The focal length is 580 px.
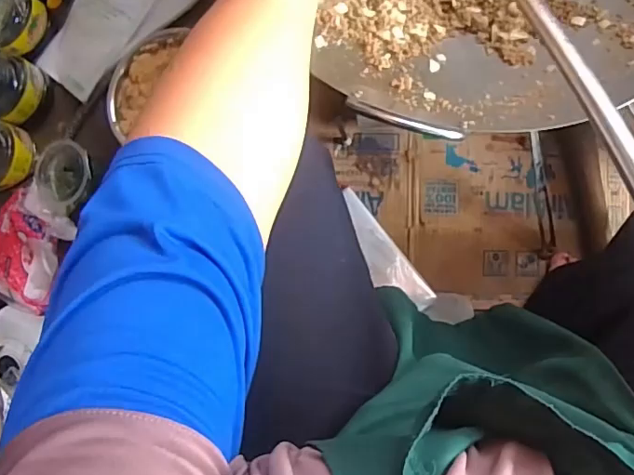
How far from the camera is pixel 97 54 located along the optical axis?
2.813ft

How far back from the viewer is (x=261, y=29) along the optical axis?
1.094 ft

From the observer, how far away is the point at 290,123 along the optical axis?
34.9 centimetres

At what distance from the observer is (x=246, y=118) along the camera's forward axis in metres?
0.331

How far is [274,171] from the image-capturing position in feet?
1.114

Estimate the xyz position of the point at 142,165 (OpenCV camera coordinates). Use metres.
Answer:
(-0.087, -0.035, 0.276)

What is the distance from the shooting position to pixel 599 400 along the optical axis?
0.431m

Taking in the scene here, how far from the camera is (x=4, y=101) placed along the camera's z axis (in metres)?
0.776

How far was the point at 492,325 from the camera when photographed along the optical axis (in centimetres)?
71.8

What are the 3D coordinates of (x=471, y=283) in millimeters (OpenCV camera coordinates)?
(228, 68, 831)

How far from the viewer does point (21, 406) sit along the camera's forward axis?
7.75 inches

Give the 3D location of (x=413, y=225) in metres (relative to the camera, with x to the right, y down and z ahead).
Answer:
(0.141, -0.018, 0.831)
